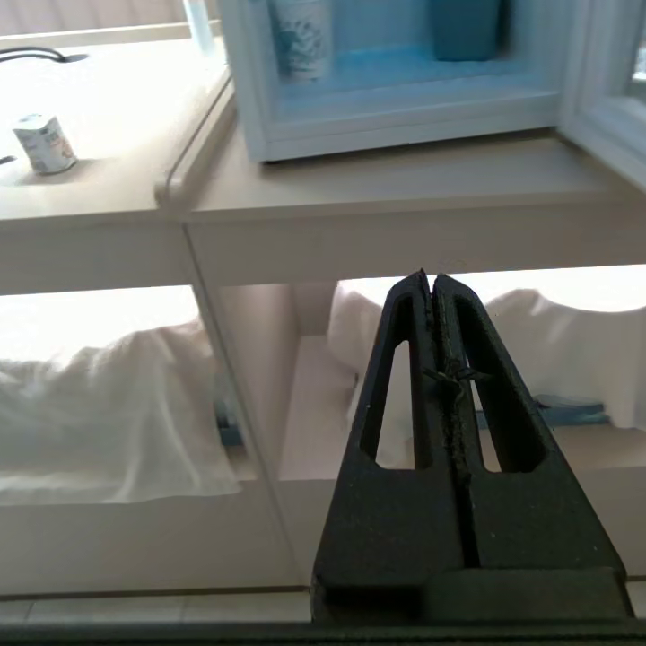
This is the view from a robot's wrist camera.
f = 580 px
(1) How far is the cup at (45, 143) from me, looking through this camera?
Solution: That's 0.656 m.
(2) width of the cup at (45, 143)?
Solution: Approximately 0.048 m.
